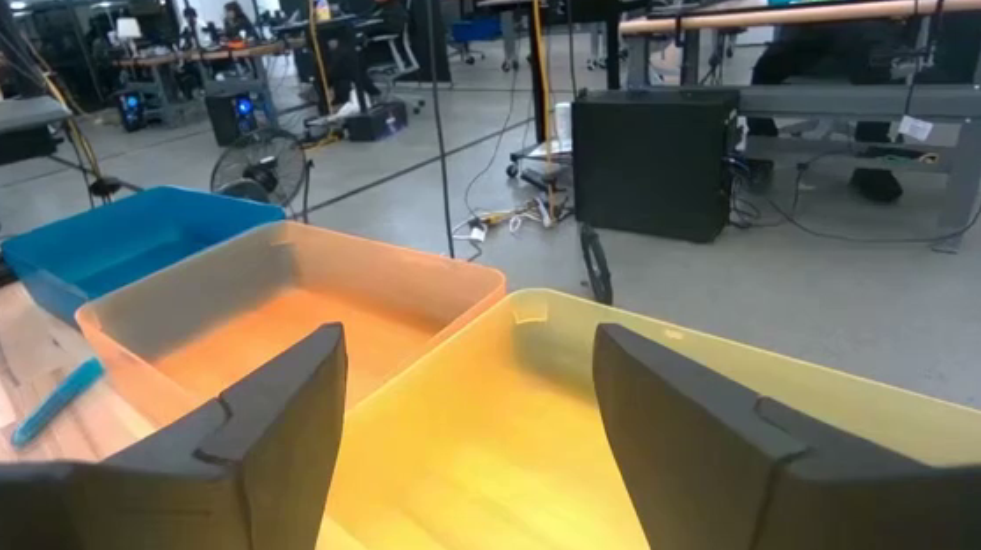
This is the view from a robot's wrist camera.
- If the teal marker near (83, 376) gets towed away from the middle of the image, which side goes last, left or right?
- right
- Should a planner that only sees the left half of the picture be able to grasp the teal marker near (83, 376)?
- yes
